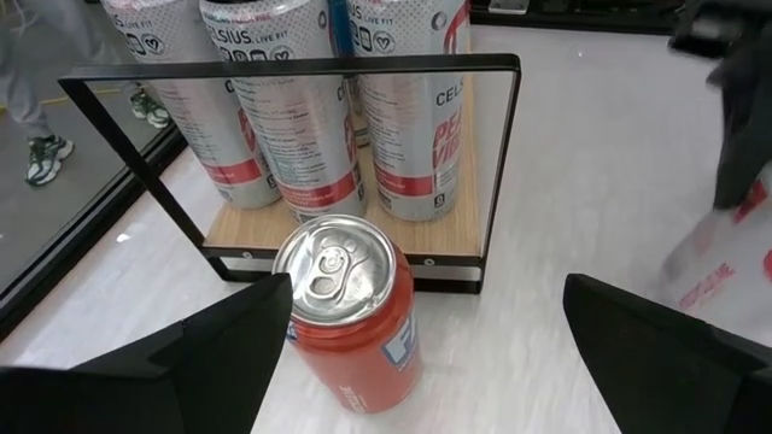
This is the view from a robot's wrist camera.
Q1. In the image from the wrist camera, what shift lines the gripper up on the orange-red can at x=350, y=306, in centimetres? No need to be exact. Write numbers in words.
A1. left: three centimetres, down: three centimetres

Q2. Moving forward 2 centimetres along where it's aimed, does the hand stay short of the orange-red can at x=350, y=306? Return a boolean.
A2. true

